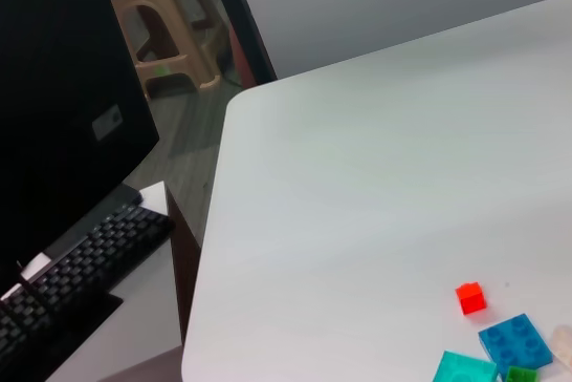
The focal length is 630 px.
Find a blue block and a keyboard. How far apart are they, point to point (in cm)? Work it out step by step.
Blue block: at (513, 344), depth ≈ 36.8 cm
Keyboard: at (110, 251), depth ≈ 86.5 cm
Difference in the image plane ≈ 41.3 cm
Depth difference = 86.5 - 36.8 = 49.7 cm
Total distance = √(difference in the image plane² + depth difference²) = √(41.3² + 49.7²) = 64.6 cm
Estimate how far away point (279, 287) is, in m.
0.48
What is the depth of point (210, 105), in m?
2.50
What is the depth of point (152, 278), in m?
0.83
